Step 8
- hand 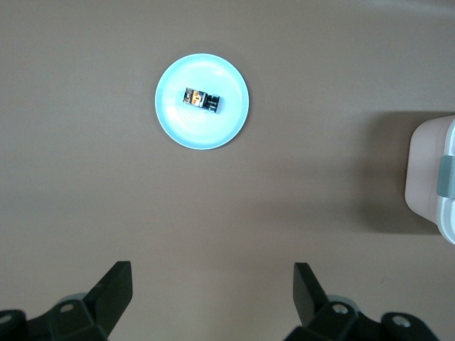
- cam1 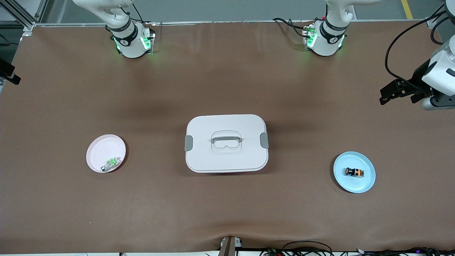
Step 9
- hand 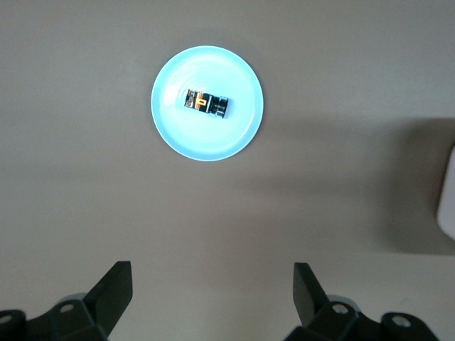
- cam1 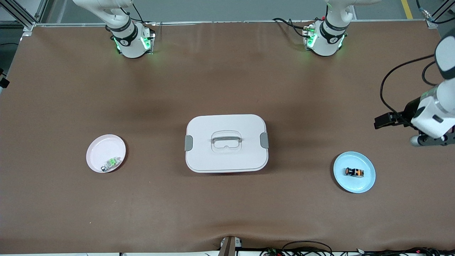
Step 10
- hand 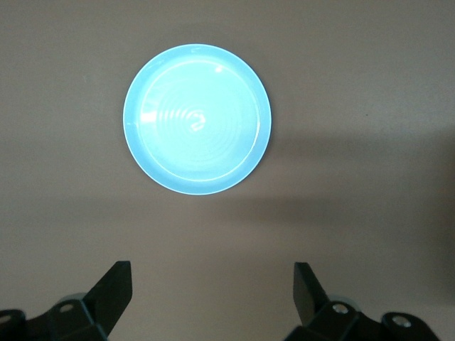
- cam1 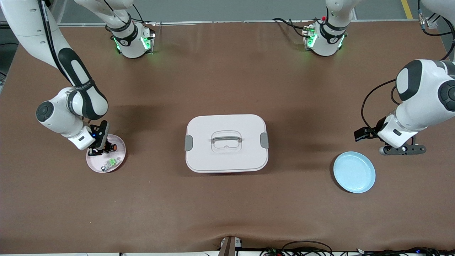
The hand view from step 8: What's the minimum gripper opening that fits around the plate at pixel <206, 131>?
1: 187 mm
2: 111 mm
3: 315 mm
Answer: 1
